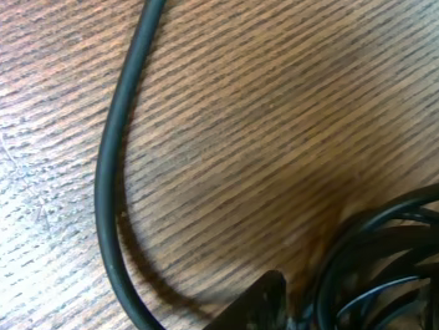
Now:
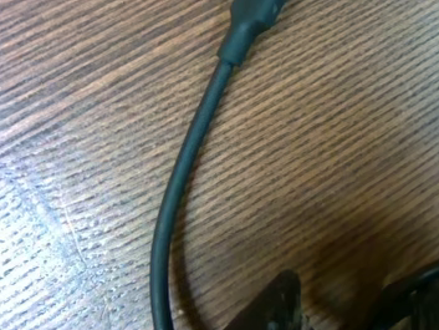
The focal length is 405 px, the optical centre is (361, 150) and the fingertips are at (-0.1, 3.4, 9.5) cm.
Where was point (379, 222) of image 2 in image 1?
[337, 167]
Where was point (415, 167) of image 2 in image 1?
[375, 111]
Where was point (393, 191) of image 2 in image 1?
[351, 134]
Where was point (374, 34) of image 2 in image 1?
out of view
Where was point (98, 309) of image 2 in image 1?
[34, 210]
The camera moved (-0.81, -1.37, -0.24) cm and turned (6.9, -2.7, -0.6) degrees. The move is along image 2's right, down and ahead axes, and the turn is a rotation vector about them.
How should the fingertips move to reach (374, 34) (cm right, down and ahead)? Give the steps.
Same point in image 1: out of view, so can't triangulate
Depth by eye ≈ 11.6 cm
Right of the camera = (x - centre x) * depth / focal length = (374 - 361) * 11.6 / 405 = 0.4 cm
Down from the camera = (y - centre y) * depth / focal length = (34 - 150) * 11.6 / 405 = -3.3 cm
Offset = (right, down, depth) - fingertips = (0.4, -3.3, 11.6) - (-0.1, 3.4, 9.5) = (0.5, -6.7, 2.1) cm
Between the fingers? no
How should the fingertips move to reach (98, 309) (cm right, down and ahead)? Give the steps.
Same point in image 1: (34, 210)
Lens distortion: small
With the camera's turn undone = (34, 210) rotated by (-6.9, 2.7, 0.6) degrees = (56, 255)
Parallax in y = 255 - 309 = -54 px
Pixels from centre = 255 - 150 = 105 px
Depth = (focal length * move down - pixels from centre * move ahead) / parallax = (405 * (-1.37) - 105 * (-0.24)) / (-54) = (-554.85 - (-25.2)) / (-54) = -529.65 / (-54) = 9.8 cm
Right of the camera = (x - centre x) * depth / focal length = (98 - 361) * 9.8 / 405 = -6.4 cm
Down from the camera = (y - centre y) * depth / focal length = (309 - 150) * 9.8 / 405 = 3.8 cm
Offset = (right, down, depth) - fingertips = (-6.4, 3.8, 9.8) - (-0.1, 3.4, 9.5) = (-6.3, 0.4, 0.3) cm
Between the fingers? no
